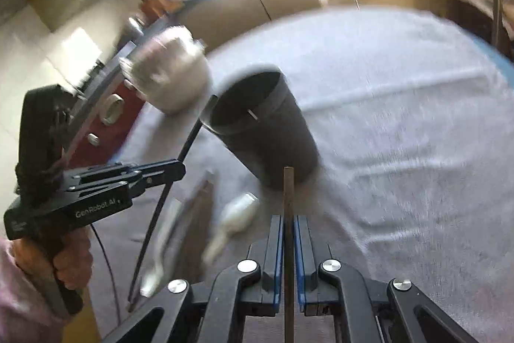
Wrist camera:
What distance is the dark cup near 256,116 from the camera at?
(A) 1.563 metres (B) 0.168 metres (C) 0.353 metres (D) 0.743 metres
(B) 0.168 metres
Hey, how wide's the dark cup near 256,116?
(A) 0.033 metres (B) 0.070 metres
(B) 0.070 metres
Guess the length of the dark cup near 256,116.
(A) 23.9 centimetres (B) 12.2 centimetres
(B) 12.2 centimetres
